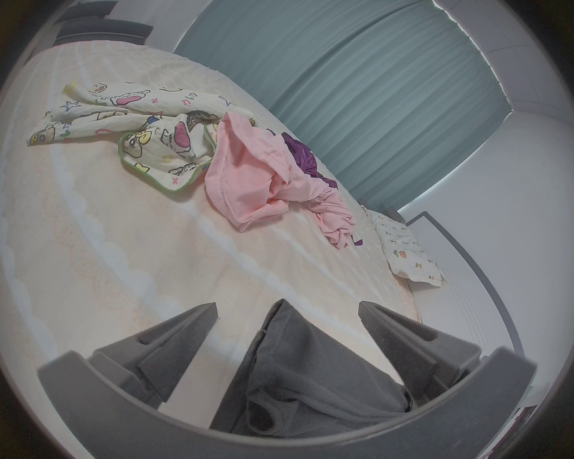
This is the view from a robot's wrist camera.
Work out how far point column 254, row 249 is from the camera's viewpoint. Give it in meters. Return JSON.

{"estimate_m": 0.171}

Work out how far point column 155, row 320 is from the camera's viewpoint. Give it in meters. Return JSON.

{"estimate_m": 0.072}

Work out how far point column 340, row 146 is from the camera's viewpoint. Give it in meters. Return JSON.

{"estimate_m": 1.265}

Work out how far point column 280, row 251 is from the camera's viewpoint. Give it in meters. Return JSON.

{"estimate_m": 0.199}

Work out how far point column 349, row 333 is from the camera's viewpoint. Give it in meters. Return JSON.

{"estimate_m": 0.199}

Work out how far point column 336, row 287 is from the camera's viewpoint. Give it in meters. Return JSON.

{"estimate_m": 0.244}

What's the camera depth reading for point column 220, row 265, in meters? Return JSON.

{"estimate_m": 0.130}

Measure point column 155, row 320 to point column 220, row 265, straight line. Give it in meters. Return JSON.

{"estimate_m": 0.068}

